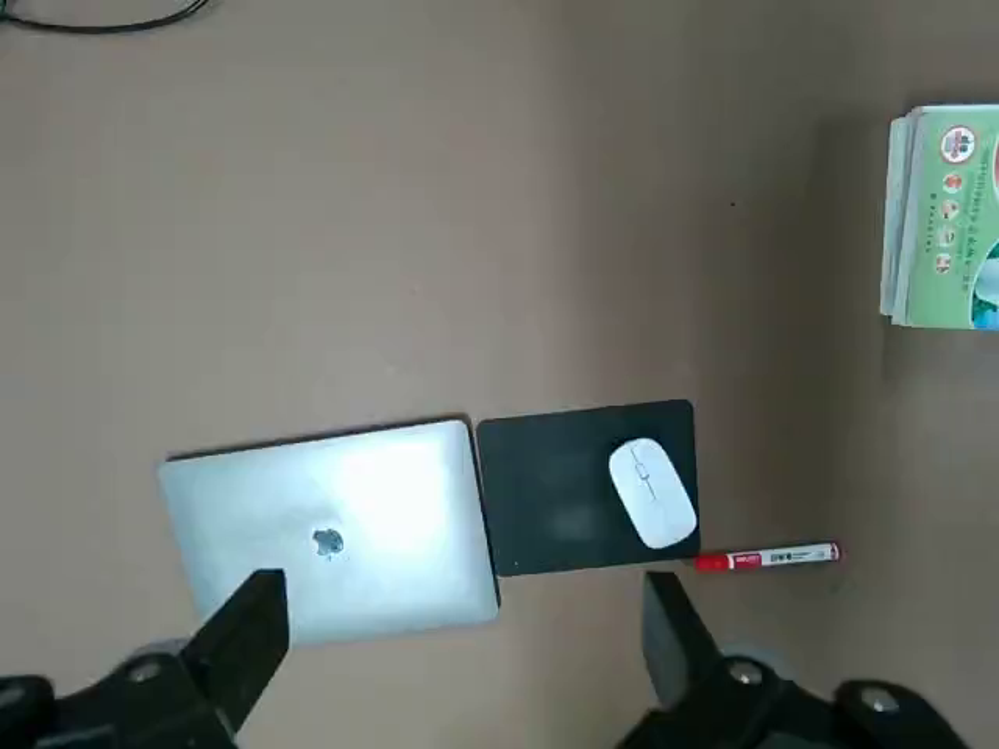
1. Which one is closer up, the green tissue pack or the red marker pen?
green tissue pack
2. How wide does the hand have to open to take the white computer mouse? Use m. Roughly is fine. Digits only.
0.06
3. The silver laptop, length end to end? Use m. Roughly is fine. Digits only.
0.30
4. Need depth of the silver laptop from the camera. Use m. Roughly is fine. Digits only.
0.59
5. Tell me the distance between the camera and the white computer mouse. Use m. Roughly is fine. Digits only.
0.57
